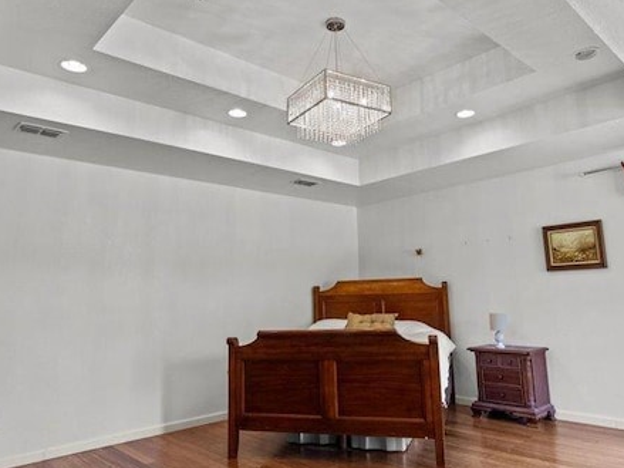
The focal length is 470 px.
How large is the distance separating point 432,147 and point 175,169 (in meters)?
2.56

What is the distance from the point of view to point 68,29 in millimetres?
2730

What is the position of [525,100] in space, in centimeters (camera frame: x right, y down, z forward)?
(177, -111, 379)

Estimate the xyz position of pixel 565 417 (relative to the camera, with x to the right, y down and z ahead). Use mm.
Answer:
(2385, 1722, 4348)

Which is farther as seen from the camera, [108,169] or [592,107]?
[108,169]

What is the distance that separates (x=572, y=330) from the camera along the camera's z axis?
4.38m

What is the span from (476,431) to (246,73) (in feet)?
11.7

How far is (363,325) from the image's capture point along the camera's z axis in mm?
5077

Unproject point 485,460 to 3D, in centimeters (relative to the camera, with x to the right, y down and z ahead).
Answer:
(126, 163, 338)

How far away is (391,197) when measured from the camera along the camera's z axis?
6.00 m

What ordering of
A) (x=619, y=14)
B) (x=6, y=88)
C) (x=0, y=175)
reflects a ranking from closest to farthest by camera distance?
(x=619, y=14) → (x=6, y=88) → (x=0, y=175)

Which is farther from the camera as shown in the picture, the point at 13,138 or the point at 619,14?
the point at 13,138

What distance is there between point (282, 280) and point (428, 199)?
204 centimetres

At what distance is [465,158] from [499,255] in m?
1.24

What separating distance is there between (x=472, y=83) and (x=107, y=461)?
13.4 ft

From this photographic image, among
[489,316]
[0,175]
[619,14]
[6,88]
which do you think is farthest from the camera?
[489,316]

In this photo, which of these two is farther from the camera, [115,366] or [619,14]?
[115,366]

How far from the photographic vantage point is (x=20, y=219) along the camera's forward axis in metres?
3.96

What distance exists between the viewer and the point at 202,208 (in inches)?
200

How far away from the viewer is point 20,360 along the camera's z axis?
386cm

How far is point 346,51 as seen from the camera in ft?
11.4

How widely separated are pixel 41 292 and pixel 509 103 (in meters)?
4.20

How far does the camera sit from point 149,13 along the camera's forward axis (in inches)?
117
